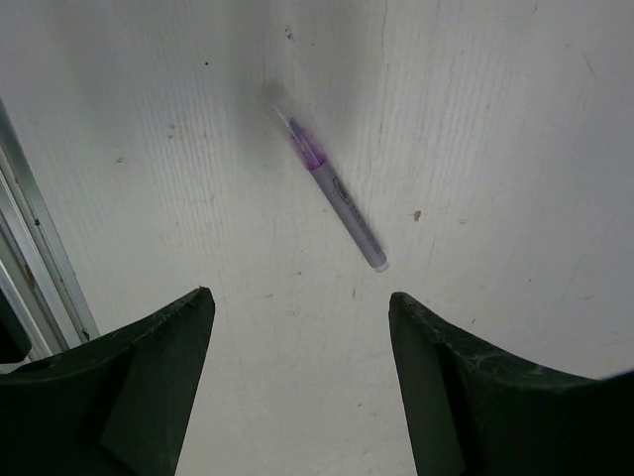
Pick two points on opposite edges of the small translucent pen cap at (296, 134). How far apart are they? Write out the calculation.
Actual size ≈ 4.8 cm
Edge pixels: (266, 87), (317, 168)
Apparent size = √((317 - 266)² + (168 - 87)²) = 96 px
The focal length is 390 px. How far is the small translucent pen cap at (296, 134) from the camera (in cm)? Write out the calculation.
Depth = focal length · actual size / apparent size = 390 · 4.8 / 96 = 19.5 cm
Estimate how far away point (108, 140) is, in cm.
19.3
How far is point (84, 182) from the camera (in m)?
0.206
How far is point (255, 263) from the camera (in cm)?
24.6
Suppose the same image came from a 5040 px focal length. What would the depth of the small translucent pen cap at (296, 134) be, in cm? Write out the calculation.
Depth = focal length · actual size / apparent size = 5040 · 4.8 / 96 = 252.0 cm
